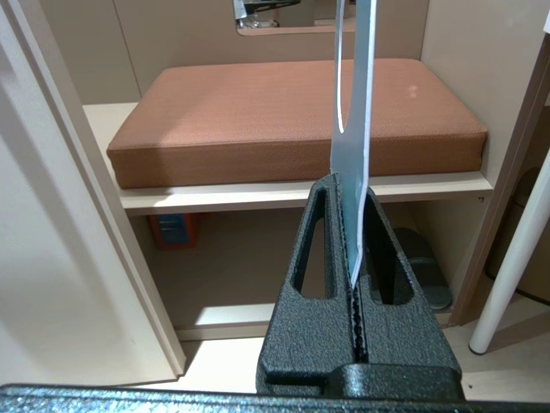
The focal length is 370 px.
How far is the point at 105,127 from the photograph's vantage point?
93.5cm

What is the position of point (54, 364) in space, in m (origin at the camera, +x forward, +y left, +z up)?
(0.786, 0.452, -0.325)

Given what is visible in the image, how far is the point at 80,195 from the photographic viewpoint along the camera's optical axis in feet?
1.799

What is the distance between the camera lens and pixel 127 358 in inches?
30.89

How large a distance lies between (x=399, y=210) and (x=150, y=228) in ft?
2.460

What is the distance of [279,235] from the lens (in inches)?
43.08

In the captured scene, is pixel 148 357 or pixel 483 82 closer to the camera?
pixel 483 82

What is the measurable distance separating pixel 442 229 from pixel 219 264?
0.596 metres

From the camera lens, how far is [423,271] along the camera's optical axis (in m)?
0.903

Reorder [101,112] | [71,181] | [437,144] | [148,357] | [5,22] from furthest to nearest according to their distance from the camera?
[101,112] > [148,357] > [437,144] > [71,181] > [5,22]

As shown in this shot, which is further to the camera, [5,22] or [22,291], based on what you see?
[22,291]

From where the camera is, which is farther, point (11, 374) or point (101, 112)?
point (101, 112)

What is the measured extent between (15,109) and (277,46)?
66.4cm

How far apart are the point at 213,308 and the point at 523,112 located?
2.539 feet

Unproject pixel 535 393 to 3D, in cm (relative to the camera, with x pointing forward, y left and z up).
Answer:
(74.1, -56.3, -40.5)

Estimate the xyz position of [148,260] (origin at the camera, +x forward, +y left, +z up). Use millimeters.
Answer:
(1038, 344, -147)

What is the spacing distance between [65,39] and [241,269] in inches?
29.25

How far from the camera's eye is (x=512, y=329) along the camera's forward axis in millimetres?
859

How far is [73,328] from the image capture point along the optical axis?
720 mm

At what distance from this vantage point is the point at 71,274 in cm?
63.8

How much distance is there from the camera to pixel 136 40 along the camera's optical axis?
97.2 centimetres

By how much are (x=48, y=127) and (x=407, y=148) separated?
55.2 cm

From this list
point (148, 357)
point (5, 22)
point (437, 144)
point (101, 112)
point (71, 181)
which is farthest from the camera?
point (101, 112)
